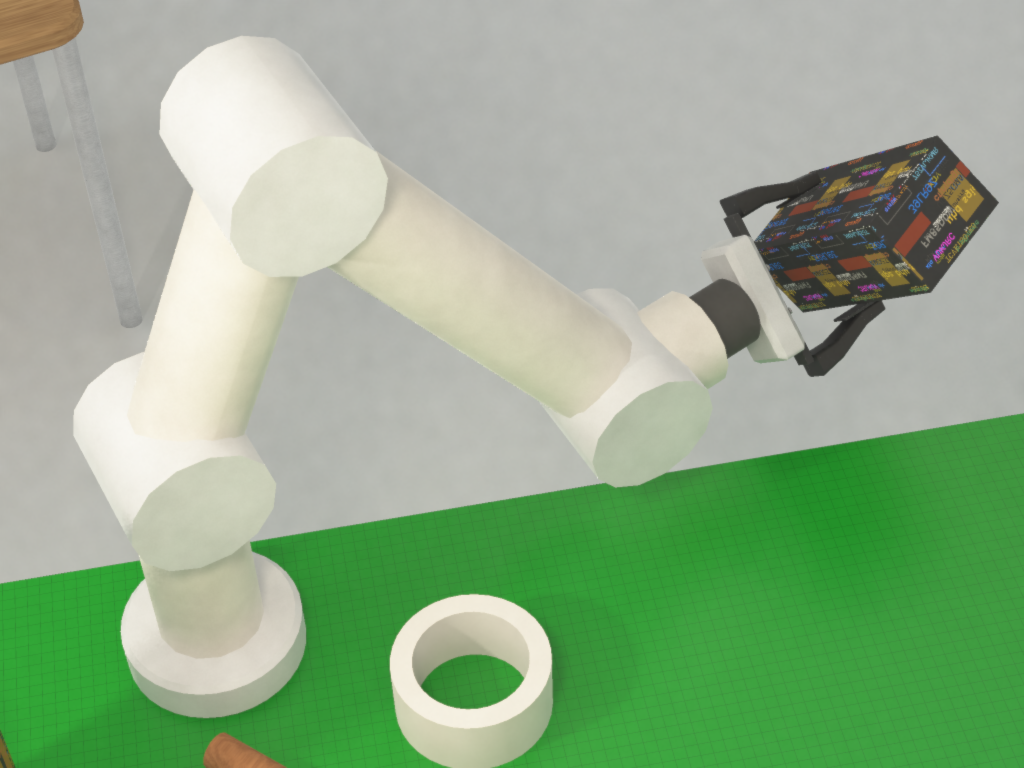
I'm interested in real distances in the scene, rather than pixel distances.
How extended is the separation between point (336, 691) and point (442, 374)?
1.062 m

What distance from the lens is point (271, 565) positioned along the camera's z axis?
131.9 cm

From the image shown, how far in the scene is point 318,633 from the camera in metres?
1.322

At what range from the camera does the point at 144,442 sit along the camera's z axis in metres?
1.131

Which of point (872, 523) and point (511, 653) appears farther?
point (872, 523)

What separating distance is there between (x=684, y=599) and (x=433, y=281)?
0.339 meters

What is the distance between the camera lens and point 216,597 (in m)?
1.227

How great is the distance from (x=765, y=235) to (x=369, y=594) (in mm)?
393

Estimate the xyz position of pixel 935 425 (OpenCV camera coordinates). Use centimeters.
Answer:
(49.2, 4.8, 224.9)

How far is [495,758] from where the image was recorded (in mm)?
1239

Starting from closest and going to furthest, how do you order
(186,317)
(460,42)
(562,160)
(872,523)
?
(186,317) < (872,523) < (562,160) < (460,42)

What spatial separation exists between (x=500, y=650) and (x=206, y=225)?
0.391 meters

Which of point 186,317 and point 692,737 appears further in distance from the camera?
point 692,737

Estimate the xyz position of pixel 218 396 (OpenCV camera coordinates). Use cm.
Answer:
(-16.8, 0.7, 111.0)

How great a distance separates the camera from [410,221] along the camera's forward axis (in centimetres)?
109.5

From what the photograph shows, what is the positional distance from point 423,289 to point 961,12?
187.1 cm

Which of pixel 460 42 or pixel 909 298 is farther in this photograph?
pixel 460 42

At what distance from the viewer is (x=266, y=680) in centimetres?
126.8

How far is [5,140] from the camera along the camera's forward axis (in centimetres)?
265.6

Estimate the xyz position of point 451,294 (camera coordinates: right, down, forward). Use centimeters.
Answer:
(-3.5, -5.2, 113.3)

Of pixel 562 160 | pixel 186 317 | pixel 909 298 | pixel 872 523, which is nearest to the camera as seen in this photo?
pixel 186 317

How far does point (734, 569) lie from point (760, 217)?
3.989ft

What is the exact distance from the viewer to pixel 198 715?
1272 mm
